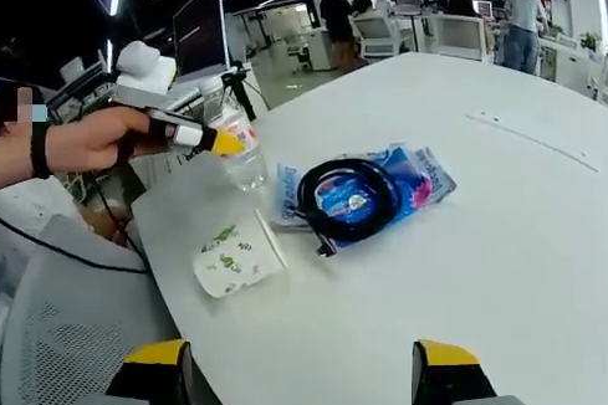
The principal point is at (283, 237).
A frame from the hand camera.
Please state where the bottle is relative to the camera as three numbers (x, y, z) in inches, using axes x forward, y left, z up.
[12.0, 3.5, 5.9]
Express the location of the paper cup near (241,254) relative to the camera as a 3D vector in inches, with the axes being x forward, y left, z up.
[9.0, 1.8, -0.9]
